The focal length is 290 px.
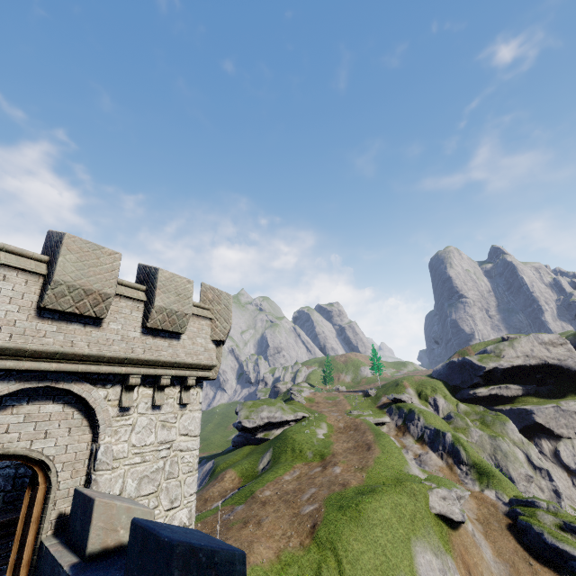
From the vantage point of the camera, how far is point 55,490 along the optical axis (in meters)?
6.54

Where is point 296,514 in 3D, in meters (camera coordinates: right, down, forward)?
(0.81, 21.39, 27.22)

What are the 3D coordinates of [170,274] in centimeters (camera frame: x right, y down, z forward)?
(-370, -44, 908)

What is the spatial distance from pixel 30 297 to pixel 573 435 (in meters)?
75.7

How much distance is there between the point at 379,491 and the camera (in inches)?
1073

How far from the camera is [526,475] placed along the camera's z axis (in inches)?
1645

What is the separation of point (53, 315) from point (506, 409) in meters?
72.7

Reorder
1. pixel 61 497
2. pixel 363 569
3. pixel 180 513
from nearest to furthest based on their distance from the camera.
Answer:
pixel 61 497, pixel 180 513, pixel 363 569

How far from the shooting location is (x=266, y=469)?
39.6 meters

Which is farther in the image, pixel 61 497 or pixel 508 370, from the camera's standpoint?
pixel 508 370

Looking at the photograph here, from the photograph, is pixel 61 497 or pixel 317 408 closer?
pixel 61 497

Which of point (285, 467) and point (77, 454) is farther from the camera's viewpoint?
point (285, 467)

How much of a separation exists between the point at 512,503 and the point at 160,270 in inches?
1664

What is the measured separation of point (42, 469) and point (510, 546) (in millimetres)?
38671

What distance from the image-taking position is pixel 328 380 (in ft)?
259

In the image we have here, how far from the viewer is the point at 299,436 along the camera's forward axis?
43.3 m

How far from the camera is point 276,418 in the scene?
171ft

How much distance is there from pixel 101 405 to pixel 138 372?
1123 mm

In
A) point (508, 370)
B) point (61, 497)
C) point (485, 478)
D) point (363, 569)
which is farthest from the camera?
point (508, 370)

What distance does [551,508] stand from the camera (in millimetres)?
28094

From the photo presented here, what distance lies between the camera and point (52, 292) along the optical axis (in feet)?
21.0

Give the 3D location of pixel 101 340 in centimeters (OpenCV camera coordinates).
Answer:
(-481, 136, 741)

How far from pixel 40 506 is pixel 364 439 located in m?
41.9
